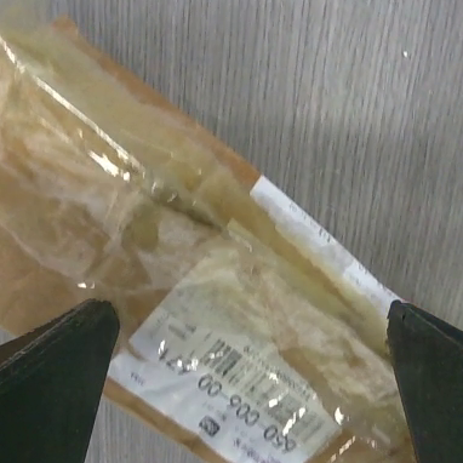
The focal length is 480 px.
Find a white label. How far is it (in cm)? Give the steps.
Pixel: (226, 386)
Endpoints: (154, 311), (304, 461)
Span in the image = √((304 − 154)² + (461 − 311)²) = 212 px
Real span ≈ 7.4 cm
Depth = focal length × real span / span in the image = 480 × 7.4 / 212 = 16.8 cm
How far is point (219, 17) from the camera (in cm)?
18.3
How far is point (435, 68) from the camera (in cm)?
18.8
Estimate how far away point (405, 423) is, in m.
0.162
